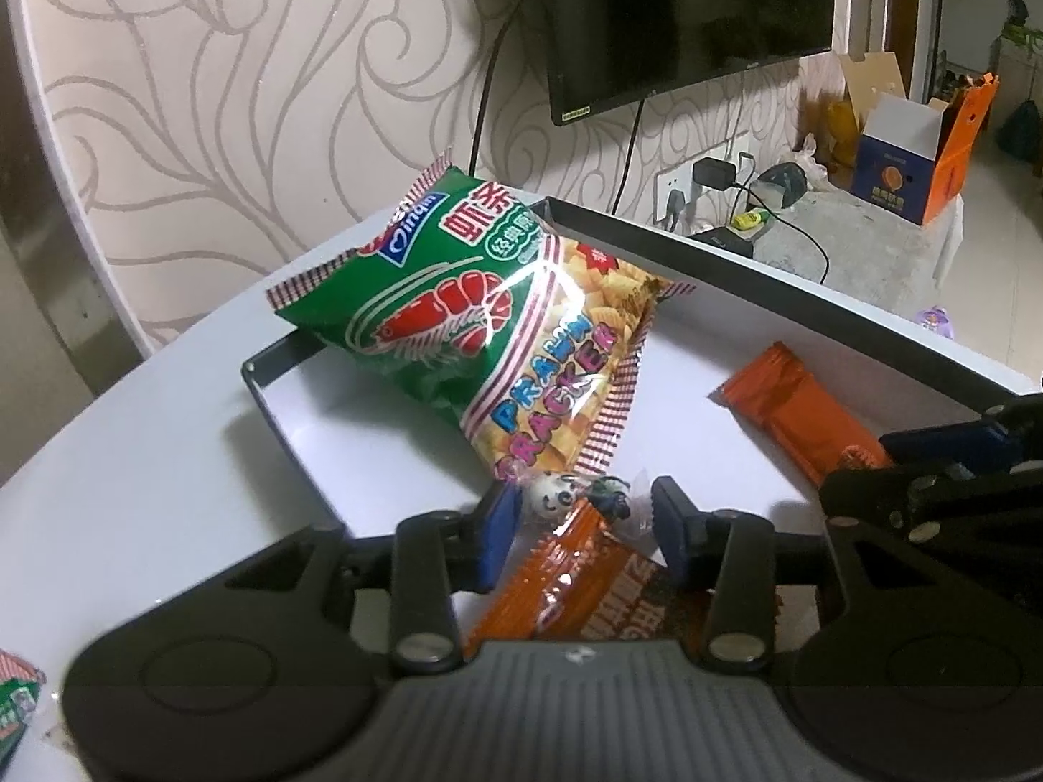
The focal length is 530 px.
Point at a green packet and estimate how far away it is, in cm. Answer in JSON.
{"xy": [500, 322], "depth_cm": 16.7}
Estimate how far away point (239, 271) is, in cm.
39.9
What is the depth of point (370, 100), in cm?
42.7
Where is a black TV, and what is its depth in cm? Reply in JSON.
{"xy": [652, 8], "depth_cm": 53.2}
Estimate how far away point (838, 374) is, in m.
0.192
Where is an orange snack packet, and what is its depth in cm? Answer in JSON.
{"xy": [775, 391], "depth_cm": 19.3}
